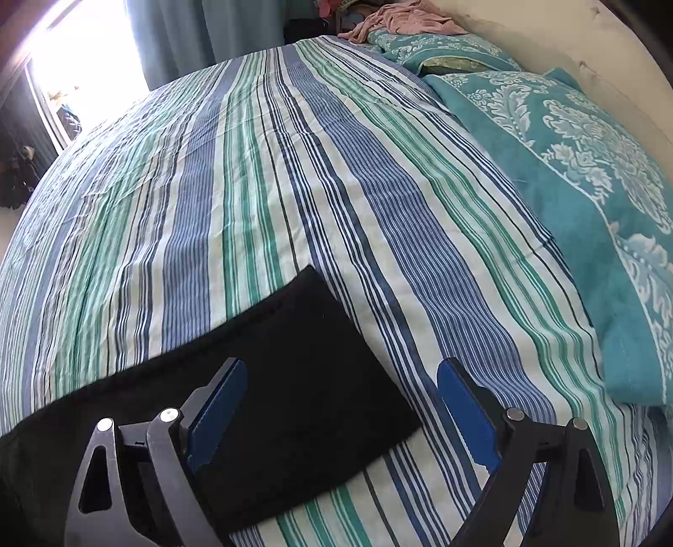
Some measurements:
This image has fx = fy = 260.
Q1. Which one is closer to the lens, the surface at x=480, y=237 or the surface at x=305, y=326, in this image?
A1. the surface at x=305, y=326

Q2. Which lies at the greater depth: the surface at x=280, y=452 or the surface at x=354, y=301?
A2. the surface at x=354, y=301

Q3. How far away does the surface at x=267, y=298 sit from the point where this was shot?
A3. 18 centimetres

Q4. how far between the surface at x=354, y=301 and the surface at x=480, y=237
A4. 12 centimetres

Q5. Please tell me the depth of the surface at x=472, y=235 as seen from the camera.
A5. 20 centimetres

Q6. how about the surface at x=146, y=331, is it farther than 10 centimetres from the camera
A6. yes

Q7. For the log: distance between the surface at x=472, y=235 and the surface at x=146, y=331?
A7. 29 centimetres

